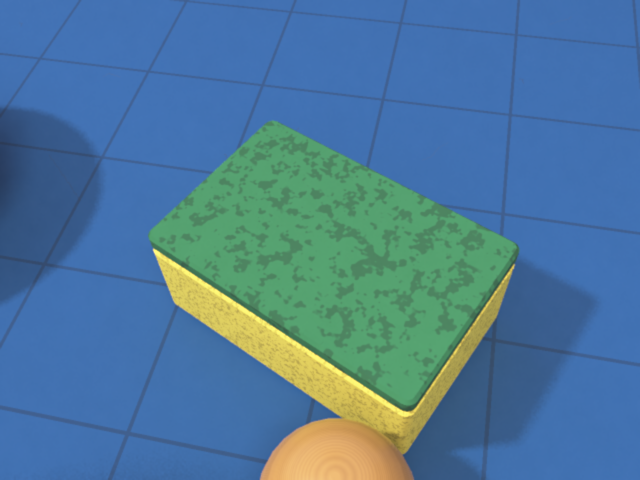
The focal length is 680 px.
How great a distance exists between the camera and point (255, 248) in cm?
19.3

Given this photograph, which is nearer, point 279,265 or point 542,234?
point 279,265

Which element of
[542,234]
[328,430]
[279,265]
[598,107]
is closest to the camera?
[328,430]

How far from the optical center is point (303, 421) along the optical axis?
0.203 m

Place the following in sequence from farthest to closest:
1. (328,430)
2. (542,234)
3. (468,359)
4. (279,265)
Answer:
(542,234) > (468,359) > (279,265) > (328,430)

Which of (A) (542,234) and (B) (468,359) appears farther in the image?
(A) (542,234)

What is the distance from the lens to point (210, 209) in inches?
7.97

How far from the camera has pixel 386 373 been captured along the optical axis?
0.170m

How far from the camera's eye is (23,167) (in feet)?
0.878

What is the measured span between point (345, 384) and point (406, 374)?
0.062 ft

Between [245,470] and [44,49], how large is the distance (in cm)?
21.7

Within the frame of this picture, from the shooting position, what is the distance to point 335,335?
0.176 m

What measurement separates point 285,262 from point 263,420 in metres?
0.050

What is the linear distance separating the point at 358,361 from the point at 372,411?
0.061 ft

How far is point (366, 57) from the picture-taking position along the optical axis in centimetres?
30.0

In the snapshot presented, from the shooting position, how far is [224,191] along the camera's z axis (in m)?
0.206

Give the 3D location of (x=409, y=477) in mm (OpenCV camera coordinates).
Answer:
(21, 57, 164)

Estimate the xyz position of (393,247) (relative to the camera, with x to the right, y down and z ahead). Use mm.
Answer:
(21, 2, 192)

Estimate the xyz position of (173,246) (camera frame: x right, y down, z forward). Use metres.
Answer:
(-0.042, 0.002, 0.195)

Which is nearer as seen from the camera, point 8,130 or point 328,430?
point 328,430

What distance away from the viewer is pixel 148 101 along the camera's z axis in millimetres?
288

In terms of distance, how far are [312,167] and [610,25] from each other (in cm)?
17.9

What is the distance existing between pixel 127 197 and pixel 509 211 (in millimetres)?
141
